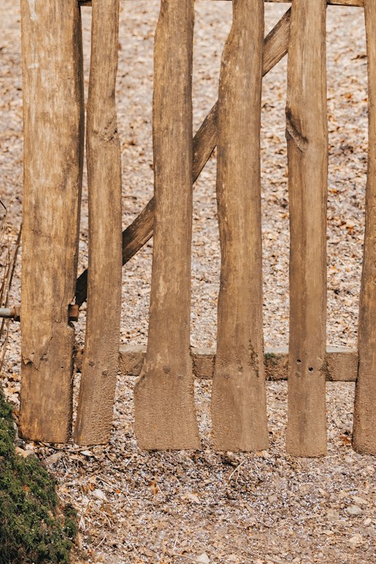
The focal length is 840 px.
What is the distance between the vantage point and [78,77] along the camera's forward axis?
263 centimetres

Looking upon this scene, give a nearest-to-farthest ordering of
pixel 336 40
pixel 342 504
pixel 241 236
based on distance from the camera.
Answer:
pixel 241 236 < pixel 342 504 < pixel 336 40

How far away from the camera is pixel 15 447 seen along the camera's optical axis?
263 centimetres

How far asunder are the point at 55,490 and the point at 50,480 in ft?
0.17

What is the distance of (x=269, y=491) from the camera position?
3337mm

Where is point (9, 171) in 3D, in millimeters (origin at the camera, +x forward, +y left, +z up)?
(5645, 1216, 754)

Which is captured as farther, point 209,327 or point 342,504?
point 209,327

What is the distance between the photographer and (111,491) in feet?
10.5

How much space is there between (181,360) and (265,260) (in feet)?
6.87

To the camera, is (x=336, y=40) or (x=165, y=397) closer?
(x=165, y=397)

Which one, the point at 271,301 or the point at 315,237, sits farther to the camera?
the point at 271,301

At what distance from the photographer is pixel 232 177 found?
2690 millimetres

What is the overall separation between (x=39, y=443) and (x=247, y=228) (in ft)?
3.75

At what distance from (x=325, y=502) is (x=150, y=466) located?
0.68 m

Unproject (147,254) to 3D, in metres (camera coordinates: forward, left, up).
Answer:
(4.93, 0.24, 0.17)

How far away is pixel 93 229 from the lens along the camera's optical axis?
270cm

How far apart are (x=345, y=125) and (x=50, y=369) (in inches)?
146

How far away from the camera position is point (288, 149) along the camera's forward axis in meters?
2.69

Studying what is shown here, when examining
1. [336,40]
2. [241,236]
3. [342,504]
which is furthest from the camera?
[336,40]

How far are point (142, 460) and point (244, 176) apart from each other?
1.32 m

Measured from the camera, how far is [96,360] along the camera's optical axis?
2770mm

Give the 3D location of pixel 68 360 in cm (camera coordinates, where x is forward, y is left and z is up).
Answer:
(278, 39, -25)

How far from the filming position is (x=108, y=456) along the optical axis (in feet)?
11.1
